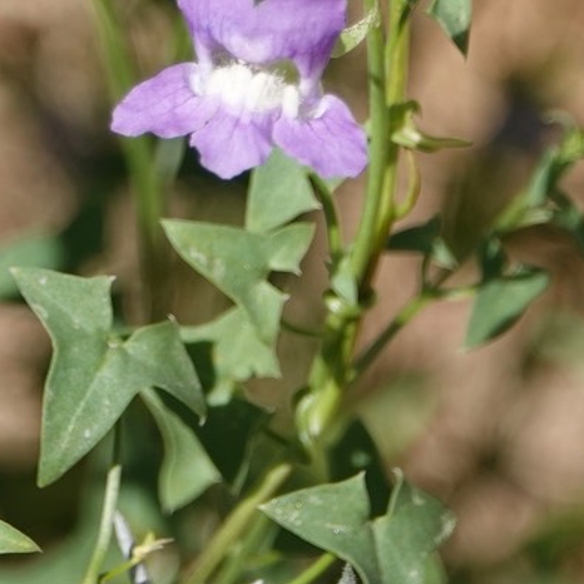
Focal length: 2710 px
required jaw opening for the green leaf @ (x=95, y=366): 14 millimeters.
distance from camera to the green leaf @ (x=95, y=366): 235 millimeters.
